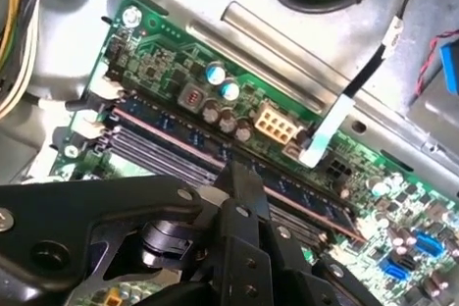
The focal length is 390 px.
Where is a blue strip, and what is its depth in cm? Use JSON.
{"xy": [446, 54], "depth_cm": 15.8}
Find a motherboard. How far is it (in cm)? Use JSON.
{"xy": [187, 113], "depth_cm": 18.5}
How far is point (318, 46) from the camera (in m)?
0.19
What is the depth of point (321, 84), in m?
0.20
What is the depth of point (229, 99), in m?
0.18
